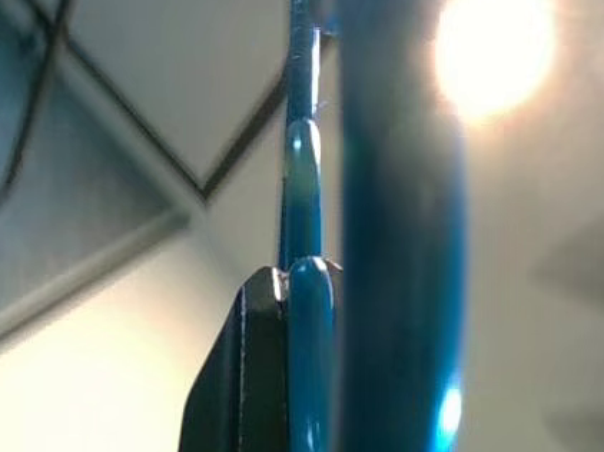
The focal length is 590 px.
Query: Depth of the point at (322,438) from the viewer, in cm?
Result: The camera is 7.3 cm from the point at (322,438).
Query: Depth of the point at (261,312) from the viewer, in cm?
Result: The camera is 8.7 cm from the point at (261,312).
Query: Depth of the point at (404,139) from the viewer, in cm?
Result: The camera is 6.0 cm from the point at (404,139).
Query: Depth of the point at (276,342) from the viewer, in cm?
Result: The camera is 8.0 cm from the point at (276,342).
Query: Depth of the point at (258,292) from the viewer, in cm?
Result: The camera is 9.6 cm from the point at (258,292).
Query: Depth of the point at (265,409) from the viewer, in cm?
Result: The camera is 7.3 cm from the point at (265,409).
